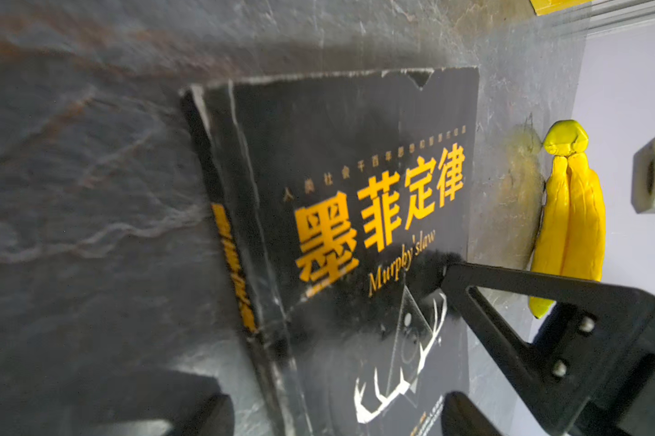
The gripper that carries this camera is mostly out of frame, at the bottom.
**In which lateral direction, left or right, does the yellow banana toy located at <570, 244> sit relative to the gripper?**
Right

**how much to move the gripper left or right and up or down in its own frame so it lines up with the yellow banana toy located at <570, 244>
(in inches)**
11.9 in to the right, 3.5 in down

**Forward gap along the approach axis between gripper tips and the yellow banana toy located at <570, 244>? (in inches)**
10.7 in

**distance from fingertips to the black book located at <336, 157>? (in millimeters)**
74 mm

